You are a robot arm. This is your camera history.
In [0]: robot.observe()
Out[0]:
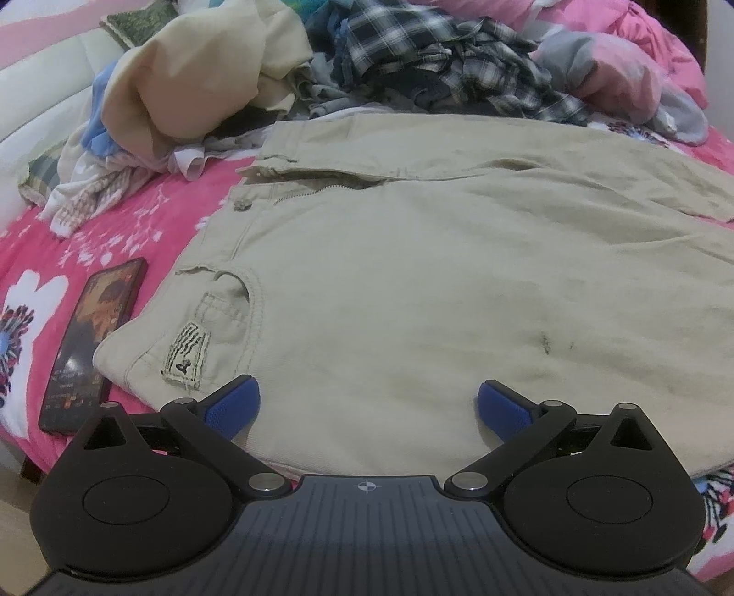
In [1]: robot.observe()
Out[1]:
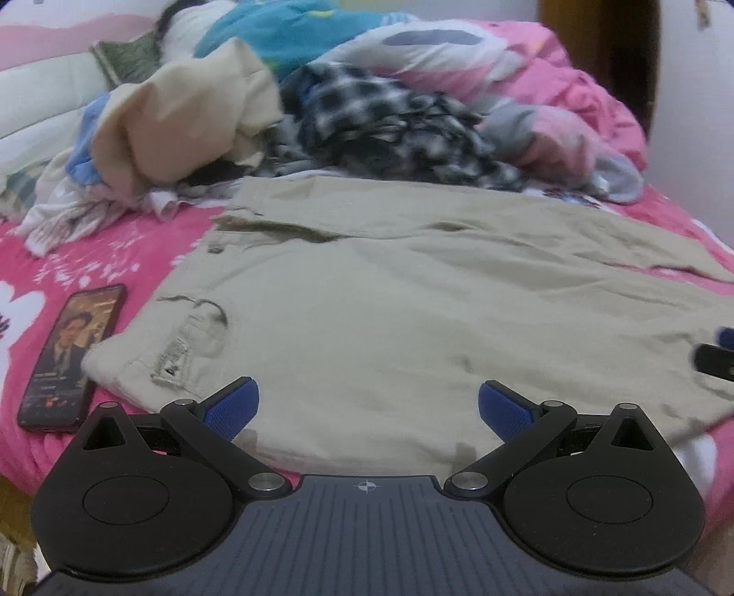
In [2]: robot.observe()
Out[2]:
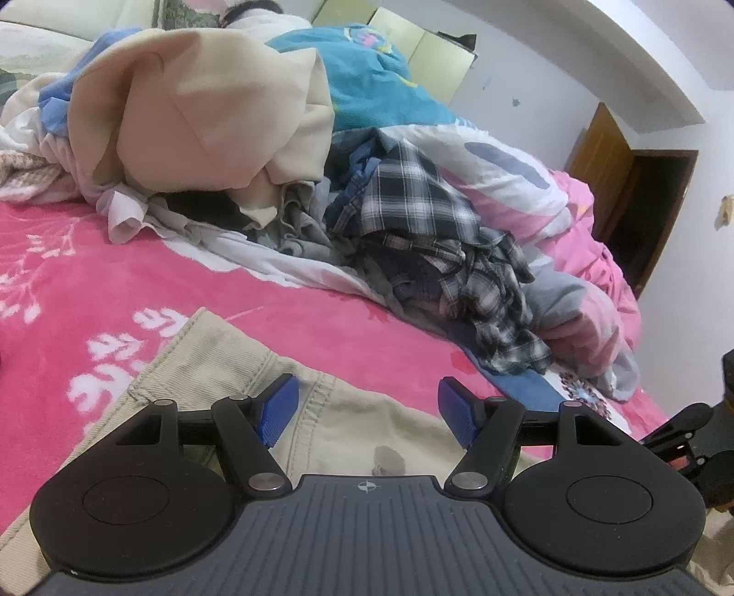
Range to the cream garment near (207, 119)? 25.2 centimetres
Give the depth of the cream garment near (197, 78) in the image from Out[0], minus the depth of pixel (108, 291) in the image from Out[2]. 13.3 centimetres
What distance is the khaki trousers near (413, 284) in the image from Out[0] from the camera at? 19.4 centimetres
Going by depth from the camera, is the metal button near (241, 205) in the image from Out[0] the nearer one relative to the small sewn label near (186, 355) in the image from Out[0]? no
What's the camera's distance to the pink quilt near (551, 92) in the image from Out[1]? 68.8 centimetres
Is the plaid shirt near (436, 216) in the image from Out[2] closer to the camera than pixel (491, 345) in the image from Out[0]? no
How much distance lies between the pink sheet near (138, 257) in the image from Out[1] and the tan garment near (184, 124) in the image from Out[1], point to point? 19.8 centimetres
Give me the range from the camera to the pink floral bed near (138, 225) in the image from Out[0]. 32.1 centimetres
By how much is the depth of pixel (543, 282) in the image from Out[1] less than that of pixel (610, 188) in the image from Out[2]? 187.5 centimetres
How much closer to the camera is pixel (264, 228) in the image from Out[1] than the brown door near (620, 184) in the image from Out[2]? 182.9 centimetres
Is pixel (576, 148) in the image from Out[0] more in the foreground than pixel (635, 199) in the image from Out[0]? no
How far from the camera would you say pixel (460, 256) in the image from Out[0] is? 20.5 centimetres
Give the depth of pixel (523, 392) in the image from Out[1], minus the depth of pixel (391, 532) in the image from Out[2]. 14.7 centimetres
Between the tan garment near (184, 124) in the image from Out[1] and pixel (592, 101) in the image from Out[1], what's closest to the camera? the tan garment near (184, 124) in the image from Out[1]
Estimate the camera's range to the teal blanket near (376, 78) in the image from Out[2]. 51.4 centimetres
